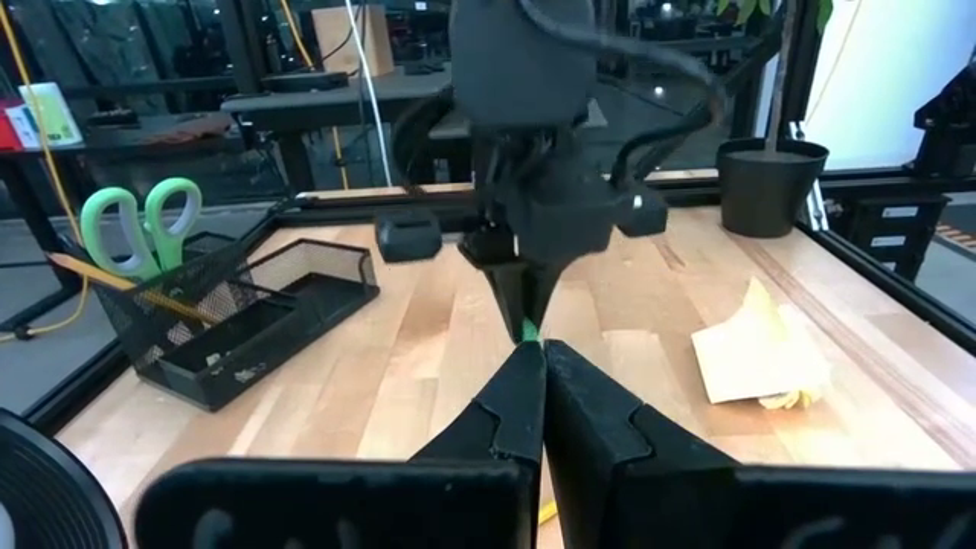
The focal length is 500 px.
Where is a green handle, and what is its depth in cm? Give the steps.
Pixel: (168, 235)
Opposite edges: (157, 250), (182, 178)
Apparent span = √((182 − 157)² + (250 − 178)²) = 76 px
Real span ≈ 5.7 cm
Depth = focal length × real span ÷ apparent span = 500 × 5.7 ÷ 76 = 37.5 cm
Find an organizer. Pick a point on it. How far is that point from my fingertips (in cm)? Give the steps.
Where the fingertips would meet: pixel (538, 365), depth ≈ 11.0 cm
Organizer: pixel (205, 345), depth ≈ 42.6 cm
Ahead = object depth − fingertip depth = 42.6 − 11.0 = 31.6 cm
Right of the fingertips ≈ -26.0 cm
Down from the fingertips ≈ 3.8 cm
Distance = √(ahead² + right² + down²) = √(31.6² + (-26.0)² + 3.8²) = 41.1 cm
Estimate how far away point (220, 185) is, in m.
3.376
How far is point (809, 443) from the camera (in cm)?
31.8
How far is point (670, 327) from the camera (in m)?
0.445
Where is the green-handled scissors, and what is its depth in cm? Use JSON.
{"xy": [141, 267], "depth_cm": 36.3}
